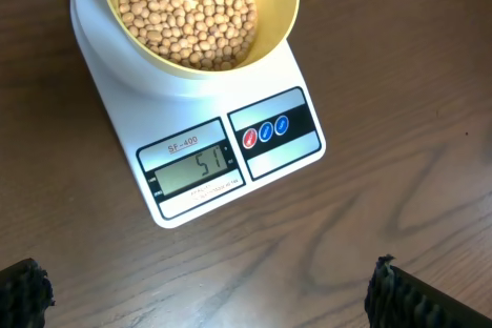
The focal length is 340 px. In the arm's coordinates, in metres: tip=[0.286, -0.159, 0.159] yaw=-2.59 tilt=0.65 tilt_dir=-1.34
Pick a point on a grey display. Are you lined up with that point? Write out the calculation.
Grey display: pixel (191, 169)
Spot straight below the gripper: (156, 241)
Error right in the image ≈ 0.022 m
Error up in the image ≈ 0.053 m
Image right, in the arm's axes = (cos(yaw), sin(yaw)) = (cos(-2.59), sin(-2.59)) = (-0.852, -0.524)
Image up, in the arm's axes = (-sin(yaw), cos(yaw)) = (0.524, -0.852)
Move = error right · image right + error up · image up = 0.022 · (-0.852, -0.524) + 0.053 · (0.524, -0.852) = (0.009, -0.057) m
Goal = tip + move = (0.286, -0.159) + (0.009, -0.057) = (0.295, -0.216) m
Distance to move = √(0.009² + (-0.057)²) = 0.058 m
Lined up (within 0.02 m)? 0.058 ≥ 0.02, so no
